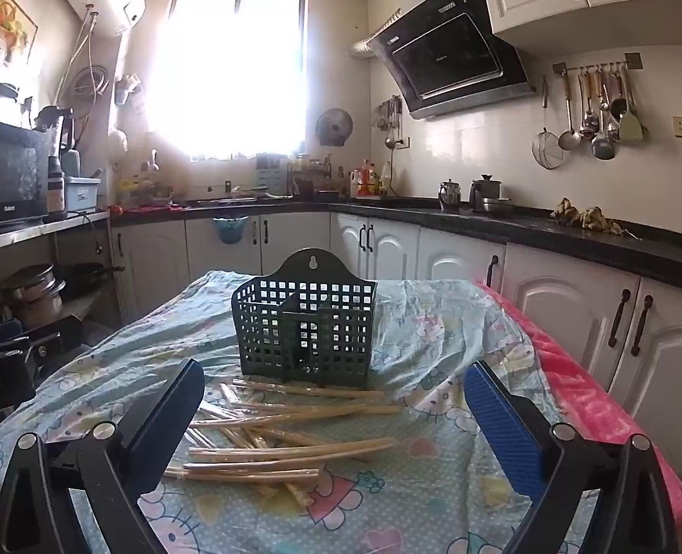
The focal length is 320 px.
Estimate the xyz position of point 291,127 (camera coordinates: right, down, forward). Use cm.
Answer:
(-36.6, -110.8, 218.2)

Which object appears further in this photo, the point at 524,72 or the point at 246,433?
the point at 524,72

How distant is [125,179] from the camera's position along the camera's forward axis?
1709 millimetres

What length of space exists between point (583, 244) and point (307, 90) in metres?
2.22

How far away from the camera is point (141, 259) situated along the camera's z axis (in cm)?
145.5

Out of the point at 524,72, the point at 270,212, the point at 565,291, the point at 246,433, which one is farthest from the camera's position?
the point at 270,212

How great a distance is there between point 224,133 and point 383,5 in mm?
1667

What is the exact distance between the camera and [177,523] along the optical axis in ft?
0.56

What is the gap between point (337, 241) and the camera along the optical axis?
180.2 centimetres

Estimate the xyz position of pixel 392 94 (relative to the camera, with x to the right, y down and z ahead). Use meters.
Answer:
(0.379, -1.329, 2.041)

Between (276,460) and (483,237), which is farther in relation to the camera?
(483,237)

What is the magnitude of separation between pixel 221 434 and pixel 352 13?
302.0cm

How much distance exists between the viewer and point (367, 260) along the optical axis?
4.920ft

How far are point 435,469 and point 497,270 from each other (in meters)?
0.68

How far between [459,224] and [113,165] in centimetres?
200.9

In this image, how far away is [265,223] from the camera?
5.546ft

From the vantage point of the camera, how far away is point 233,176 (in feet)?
6.78

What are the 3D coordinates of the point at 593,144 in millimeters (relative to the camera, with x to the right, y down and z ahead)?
(957, -498, 847)

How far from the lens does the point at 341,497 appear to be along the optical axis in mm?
220

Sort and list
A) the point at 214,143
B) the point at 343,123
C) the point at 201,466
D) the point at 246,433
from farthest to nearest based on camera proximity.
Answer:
the point at 343,123
the point at 214,143
the point at 246,433
the point at 201,466

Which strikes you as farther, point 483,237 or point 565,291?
point 483,237

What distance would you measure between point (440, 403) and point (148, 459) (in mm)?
342

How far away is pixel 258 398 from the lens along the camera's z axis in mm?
352
